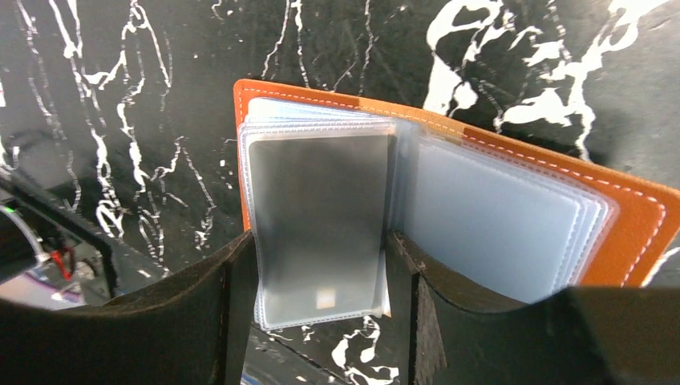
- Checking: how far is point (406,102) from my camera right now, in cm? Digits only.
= 12.8
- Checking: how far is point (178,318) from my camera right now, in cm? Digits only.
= 7.5
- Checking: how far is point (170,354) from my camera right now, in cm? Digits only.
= 7.2
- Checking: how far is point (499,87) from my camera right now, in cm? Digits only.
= 11.3
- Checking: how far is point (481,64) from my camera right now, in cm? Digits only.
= 11.2
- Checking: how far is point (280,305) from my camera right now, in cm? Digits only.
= 14.7
